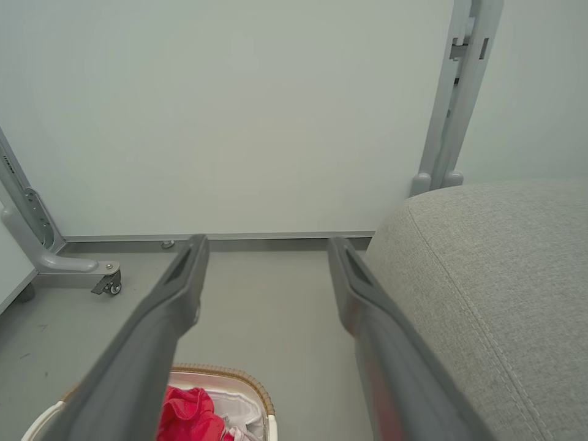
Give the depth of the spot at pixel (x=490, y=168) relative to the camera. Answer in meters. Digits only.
0.710
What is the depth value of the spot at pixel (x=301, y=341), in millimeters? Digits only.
617
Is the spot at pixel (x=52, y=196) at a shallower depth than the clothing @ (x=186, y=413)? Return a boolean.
False
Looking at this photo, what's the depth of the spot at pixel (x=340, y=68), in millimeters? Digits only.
584
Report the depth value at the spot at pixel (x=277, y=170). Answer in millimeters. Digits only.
697
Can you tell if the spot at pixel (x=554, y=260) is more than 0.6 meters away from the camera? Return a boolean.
False
